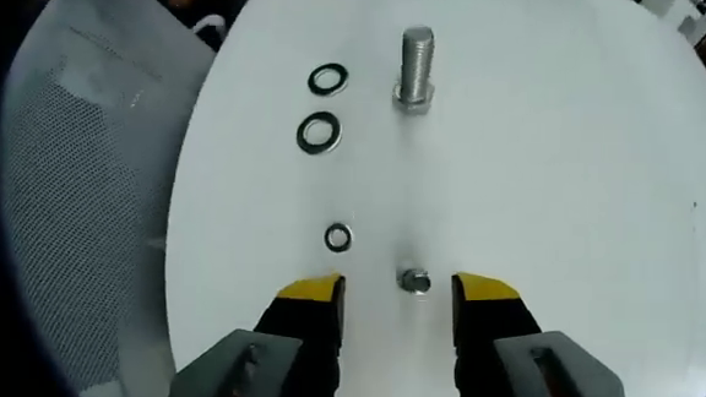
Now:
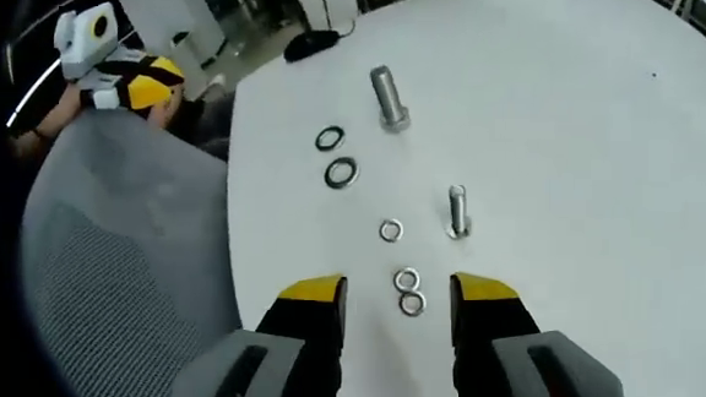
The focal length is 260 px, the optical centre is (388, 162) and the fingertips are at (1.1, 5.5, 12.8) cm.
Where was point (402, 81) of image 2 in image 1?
[442, 47]
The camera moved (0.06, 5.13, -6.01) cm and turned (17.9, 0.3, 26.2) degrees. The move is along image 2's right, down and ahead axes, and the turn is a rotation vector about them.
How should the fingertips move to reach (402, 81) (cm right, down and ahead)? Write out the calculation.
Same point in image 1: (442, 47)
Lens distortion: too large to triangulate
Estimated depth ≈ 31.1 cm
Right of the camera ≈ 1.7 cm
Down from the camera ≈ -10.0 cm
From the fingertips = (right, down, depth) - fingertips = (1.7, -10.0, 31.1) - (1.1, 5.5, 12.8) = (0.6, -15.5, 18.3) cm
If I closed now, would that point be between the fingertips? no
